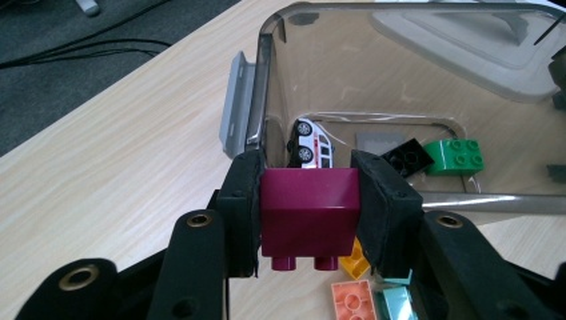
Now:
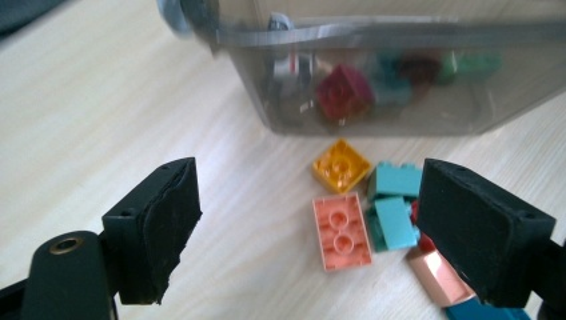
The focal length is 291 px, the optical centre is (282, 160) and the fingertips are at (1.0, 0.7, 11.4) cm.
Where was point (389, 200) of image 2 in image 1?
[395, 290]
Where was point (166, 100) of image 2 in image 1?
[203, 179]
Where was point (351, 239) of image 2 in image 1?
[362, 318]
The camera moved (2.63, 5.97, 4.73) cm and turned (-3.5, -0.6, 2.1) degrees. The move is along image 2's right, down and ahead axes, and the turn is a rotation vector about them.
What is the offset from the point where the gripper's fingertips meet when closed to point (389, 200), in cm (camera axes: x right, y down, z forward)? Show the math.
Same point in image 1: (395, 290)
Lens distortion: small
Without the rotation = (395, 290) rotated by (3.5, 0.6, -2.1) degrees = (400, 266)
Disparity in y = 266 − 200 = 66 px
Pixels from centre = 266 − 160 = 106 px
Depth = (focal length × move down − pixels from centre × move ahead) ÷ disparity = (291 × 5.97 − 106 × 4.73) ÷ 66 = (1737.27 − 501.38) ÷ 66 = 1235.89 ÷ 66 = 18.7 cm
Right of the camera = (x − centre x) × depth ÷ focal length = (389 − 282) × 18.7 ÷ 291 = 6.9 cm
Down from the camera = (y − centre y) × depth ÷ focal length = (200 − 160) × 18.7 ÷ 291 = 2.6 cm
Offset = (right, down, depth) − fingertips = (6.9, 2.6, 18.7) − (1.0, 0.7, 11.4) = (5.9, 1.9, 7.3) cm
Would the fingertips close on that exact spot? no
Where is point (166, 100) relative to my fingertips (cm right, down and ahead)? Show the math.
Same point in image 1: (203, 179)
Lens distortion: small
Without the rotation = (203, 179) rotated by (3.5, 0.6, -2.1) degrees = (207, 164)
Disparity in y = 164 − 100 = 64 px
Pixels from centre = 164 − 160 = 4 px
Depth = (focal length × move down − pixels from centre × move ahead) ÷ disparity = (291 × 5.97 − 4 × 4.73) ÷ 64 = (1737.27 − 18.92) ÷ 64 = 1718.35 ÷ 64 = 26.8 cm
Right of the camera ≈ -10.9 cm
Down from the camera ≈ -5.6 cm
Offset = (right, down, depth) − fingertips = (-10.9, -5.6, 26.8) − (1.0, 0.7, 11.4) = (-11.9, -6.3, 15.4) cm
Would the fingertips close on that exact spot? no
